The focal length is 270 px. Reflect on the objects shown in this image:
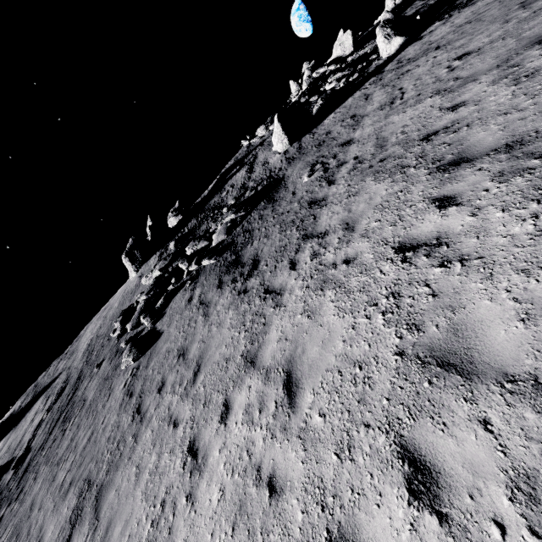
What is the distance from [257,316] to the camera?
741cm

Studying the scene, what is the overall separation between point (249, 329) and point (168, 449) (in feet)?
10.8

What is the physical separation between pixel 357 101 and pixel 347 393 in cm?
1661

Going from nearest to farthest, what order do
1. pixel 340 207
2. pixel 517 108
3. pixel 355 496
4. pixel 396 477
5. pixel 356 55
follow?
pixel 396 477
pixel 355 496
pixel 517 108
pixel 340 207
pixel 356 55

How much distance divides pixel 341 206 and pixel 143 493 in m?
8.62

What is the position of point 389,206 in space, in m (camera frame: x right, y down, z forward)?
(2.61, -1.43, 5.99)

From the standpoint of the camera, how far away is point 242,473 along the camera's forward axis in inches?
166

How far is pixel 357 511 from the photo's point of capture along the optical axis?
105 inches

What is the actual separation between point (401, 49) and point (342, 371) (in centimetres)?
2152

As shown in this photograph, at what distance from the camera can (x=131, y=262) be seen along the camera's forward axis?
21750mm

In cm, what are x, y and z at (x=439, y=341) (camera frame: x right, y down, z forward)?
(197, 83, 318)

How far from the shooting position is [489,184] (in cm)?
419

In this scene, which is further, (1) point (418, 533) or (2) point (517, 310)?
(2) point (517, 310)

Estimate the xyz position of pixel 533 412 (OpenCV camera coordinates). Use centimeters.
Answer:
(213, 115, 220)

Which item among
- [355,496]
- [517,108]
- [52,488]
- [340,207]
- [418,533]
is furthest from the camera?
[52,488]

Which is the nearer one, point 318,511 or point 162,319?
point 318,511

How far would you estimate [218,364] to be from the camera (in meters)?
7.17

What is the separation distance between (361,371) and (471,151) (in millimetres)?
4678

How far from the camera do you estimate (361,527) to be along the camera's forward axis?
257cm

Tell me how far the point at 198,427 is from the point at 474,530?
530 cm

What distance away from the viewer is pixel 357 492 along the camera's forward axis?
2.79 meters

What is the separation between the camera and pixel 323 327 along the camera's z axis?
501cm

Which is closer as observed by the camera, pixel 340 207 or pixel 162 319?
pixel 340 207
